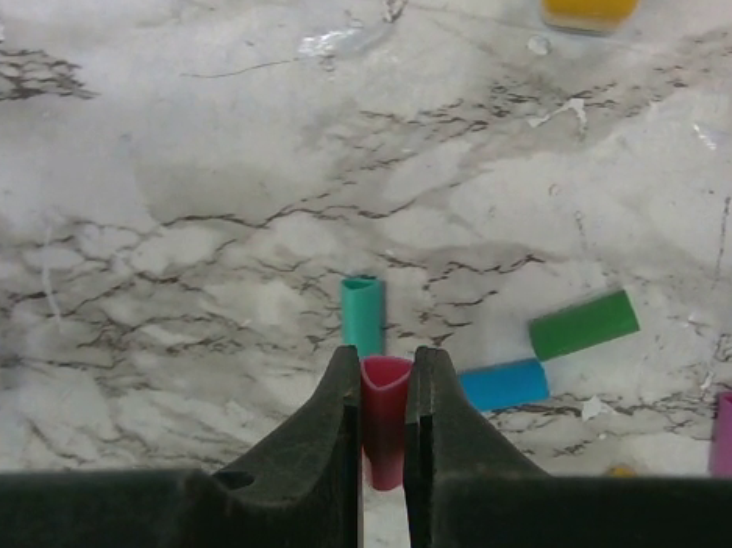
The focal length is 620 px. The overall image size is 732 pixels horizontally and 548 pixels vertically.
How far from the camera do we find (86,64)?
0.664 ft

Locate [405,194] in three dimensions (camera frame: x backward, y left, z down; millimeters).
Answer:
(-184, -12, -24)

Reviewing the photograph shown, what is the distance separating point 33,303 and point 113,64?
94 mm

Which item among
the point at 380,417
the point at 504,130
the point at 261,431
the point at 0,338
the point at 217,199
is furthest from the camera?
the point at 0,338

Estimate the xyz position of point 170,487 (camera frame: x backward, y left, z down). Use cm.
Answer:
(-3.5, 1.1, 1.2)

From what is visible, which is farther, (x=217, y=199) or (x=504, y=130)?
(x=217, y=199)

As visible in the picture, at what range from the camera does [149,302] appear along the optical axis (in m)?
0.221

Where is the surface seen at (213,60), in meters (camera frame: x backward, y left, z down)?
(-0.190, 0.046, -0.064)

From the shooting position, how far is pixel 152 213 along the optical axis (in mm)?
211

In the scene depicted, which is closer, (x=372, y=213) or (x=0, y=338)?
(x=372, y=213)

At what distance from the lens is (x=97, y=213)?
0.217 metres

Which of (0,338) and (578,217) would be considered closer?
(578,217)

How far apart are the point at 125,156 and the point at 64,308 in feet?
0.210

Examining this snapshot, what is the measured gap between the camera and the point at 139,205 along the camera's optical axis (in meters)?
0.211

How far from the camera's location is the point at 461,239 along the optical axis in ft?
0.601

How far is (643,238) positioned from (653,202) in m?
0.010

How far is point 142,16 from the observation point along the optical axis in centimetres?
19.3

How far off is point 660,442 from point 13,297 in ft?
0.762

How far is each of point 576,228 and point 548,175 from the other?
1.7 centimetres

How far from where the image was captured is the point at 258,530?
0.043 m

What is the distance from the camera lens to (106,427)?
24.3 cm

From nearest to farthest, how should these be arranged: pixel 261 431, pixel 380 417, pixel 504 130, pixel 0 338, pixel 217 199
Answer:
pixel 380 417 < pixel 504 130 < pixel 217 199 < pixel 261 431 < pixel 0 338

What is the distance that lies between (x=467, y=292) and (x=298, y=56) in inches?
3.37
